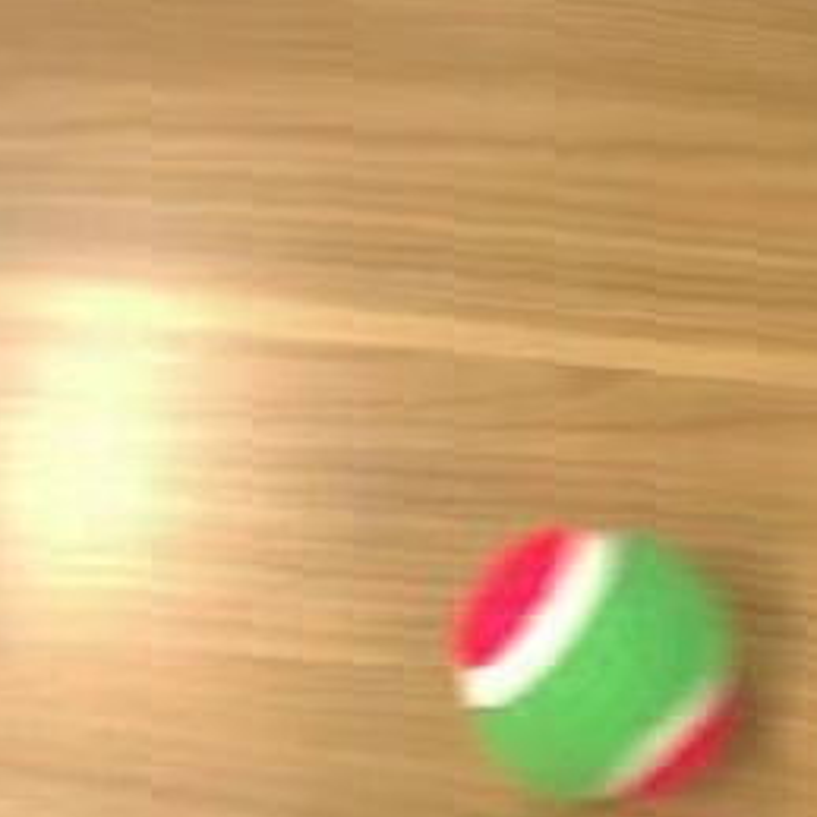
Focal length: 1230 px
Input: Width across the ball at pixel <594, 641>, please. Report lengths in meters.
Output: About 0.064 meters, judging by the image.
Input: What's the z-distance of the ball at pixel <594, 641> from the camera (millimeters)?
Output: 264 millimeters from the camera.
